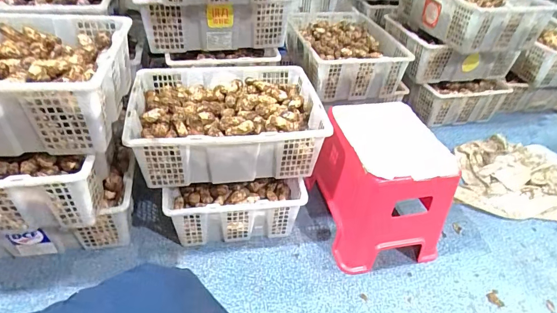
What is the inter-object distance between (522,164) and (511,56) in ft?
1.368

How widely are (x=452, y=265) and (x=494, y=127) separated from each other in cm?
74.4

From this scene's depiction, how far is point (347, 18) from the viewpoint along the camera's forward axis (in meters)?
1.563

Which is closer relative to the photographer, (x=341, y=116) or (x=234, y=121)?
(x=234, y=121)

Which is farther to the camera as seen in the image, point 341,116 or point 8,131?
point 341,116

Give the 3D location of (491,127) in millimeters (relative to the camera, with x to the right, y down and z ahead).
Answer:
(850, -116, 1465)

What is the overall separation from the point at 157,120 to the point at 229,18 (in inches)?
13.47

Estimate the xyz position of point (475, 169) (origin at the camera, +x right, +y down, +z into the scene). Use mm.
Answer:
(682, 44, 1268)

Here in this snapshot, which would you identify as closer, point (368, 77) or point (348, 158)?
point (348, 158)

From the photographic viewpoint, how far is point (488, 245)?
3.407 feet

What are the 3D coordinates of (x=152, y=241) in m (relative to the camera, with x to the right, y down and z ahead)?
(-0.329, 0.222, 0.960)

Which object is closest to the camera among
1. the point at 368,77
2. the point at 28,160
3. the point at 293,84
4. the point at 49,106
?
the point at 49,106

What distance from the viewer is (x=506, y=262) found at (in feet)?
3.278

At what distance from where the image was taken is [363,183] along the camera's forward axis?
83.1 cm

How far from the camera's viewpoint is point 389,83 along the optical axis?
1.288 meters

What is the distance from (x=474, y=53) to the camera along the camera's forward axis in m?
1.300

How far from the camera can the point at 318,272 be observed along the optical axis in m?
0.935

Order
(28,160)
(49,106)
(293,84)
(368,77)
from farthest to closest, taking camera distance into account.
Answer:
(368,77), (293,84), (28,160), (49,106)

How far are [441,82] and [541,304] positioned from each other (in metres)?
0.862

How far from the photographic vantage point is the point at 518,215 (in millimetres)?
1167

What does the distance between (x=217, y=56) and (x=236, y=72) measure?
0.128m

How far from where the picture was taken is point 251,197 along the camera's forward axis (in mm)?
941

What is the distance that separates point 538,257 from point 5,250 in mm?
1382
